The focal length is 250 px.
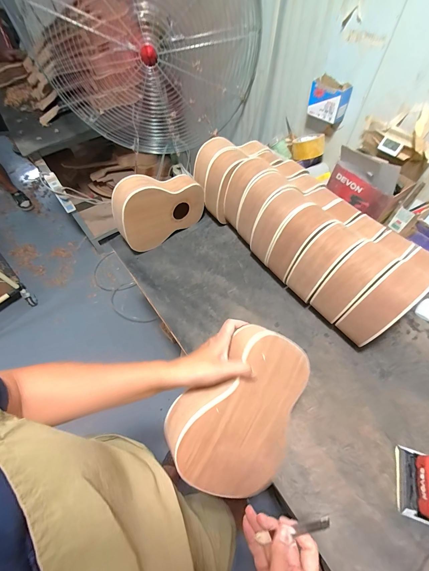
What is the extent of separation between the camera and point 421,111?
2.004 ft

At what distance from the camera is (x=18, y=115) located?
1.24 m

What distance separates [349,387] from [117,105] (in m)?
1.30

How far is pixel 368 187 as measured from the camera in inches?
27.67

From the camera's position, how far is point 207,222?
0.85m

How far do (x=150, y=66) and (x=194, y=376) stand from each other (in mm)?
1003

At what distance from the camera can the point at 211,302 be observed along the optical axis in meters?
0.68

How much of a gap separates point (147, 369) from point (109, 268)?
1547mm

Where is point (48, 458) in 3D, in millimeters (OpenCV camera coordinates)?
(-127, 133, 190)

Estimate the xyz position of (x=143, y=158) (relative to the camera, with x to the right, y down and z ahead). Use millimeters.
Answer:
(-495, -887, 1729)

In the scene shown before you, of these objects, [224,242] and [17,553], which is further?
[224,242]

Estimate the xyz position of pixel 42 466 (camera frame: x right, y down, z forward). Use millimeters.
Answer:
(-126, 133, 182)

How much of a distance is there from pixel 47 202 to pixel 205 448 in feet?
7.97

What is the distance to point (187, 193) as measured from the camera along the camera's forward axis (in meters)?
0.72

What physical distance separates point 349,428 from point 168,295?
0.53m

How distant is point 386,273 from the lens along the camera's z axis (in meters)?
0.47

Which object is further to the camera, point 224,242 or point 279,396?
point 224,242

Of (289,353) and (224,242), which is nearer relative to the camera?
(289,353)

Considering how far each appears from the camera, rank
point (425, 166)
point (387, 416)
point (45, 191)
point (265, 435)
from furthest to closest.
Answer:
point (45, 191), point (425, 166), point (387, 416), point (265, 435)

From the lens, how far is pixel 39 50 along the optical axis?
3.852 ft

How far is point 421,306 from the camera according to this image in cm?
64.0

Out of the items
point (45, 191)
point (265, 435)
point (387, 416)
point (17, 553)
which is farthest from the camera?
point (45, 191)

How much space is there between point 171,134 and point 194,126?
13.2cm
